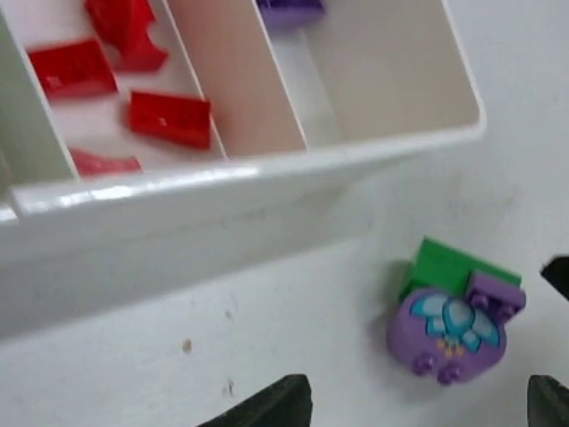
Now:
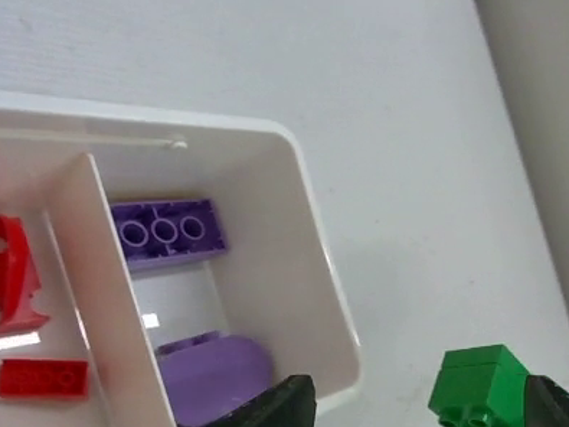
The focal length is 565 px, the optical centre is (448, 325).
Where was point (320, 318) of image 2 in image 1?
[432, 64]
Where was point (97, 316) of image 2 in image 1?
[215, 60]
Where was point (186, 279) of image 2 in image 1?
[286, 47]
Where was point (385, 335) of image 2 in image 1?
[476, 138]
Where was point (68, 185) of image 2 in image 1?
out of view
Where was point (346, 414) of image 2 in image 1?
[445, 210]
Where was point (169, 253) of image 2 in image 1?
[271, 4]
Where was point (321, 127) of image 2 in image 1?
out of view
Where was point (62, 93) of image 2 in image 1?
out of view
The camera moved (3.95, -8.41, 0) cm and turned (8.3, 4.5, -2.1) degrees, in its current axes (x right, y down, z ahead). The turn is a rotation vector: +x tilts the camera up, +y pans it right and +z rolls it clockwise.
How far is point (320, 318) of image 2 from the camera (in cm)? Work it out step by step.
Same point in image 1: (432, 64)
Lens distortion: small
Without the rotation = (432, 64) rotated by (-8.3, -4.5, 2.1) degrees = (397, 156)
Shift in y = 156 - 318 = -162 px
Pixels from centre = 156 - 325 = -169 px
Depth = (focal length · move down - pixels from centre · move ahead) / shift = (565 · (-8.41) - (-169) · 0) / (-162) = (-4751.65 - 0) / (-162) = -4751.65 / (-162) = 29.3 cm
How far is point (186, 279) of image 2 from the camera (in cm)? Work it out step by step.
Same point in image 1: (286, 47)
Lens distortion: small
Without the rotation = (286, 47) rotated by (-8.3, -4.5, 2.1) degrees = (256, 131)
Shift in y = 131 - 279 = -148 px
Pixels from centre = 131 - 325 = -194 px
Depth = (focal length · move down - pixels from centre · move ahead) / shift = (565 · (-8.41) - (-194) · 0) / (-148) = (-4751.65 - 0) / (-148) = -4751.65 / (-148) = 32.1 cm
